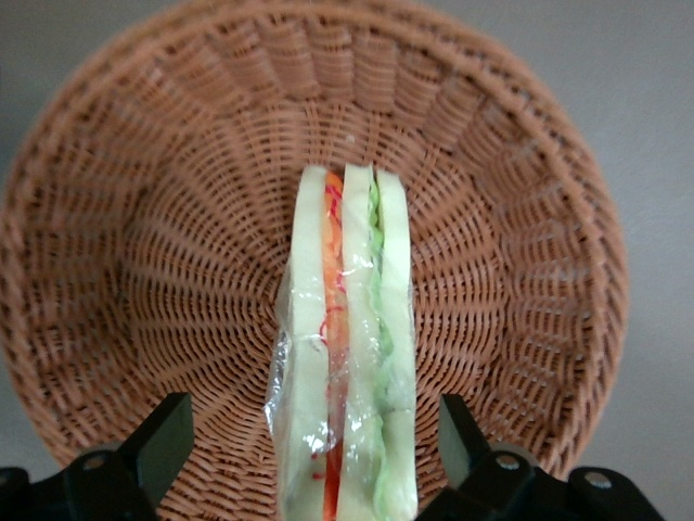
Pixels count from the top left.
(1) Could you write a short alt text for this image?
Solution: A wrapped sandwich in a round wicker basket, seen from above between gripper fingers.
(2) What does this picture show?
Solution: A plastic-wrapped sandwich on white bread lies in a round woven basket, with two dark gripper fingers at the bottom of the view.
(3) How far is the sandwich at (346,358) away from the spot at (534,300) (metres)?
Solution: Roughly 0.117 m in a straight line.
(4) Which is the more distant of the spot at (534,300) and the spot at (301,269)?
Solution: The spot at (534,300), it's more distant.
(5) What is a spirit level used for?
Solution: It shows whether a surface is perfectly horizontal or vertical.
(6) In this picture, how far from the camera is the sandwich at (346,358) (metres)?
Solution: Estimated at 0.150 m.
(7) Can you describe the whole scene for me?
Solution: A round, reddish-brown wicker basket sits on a plain grey surface and fills most of the view. Inside it is a sandwich in clear wrap, with white bread and layers of orange-red and green filling. Two black gripper fingers reach in from the bottom corners.
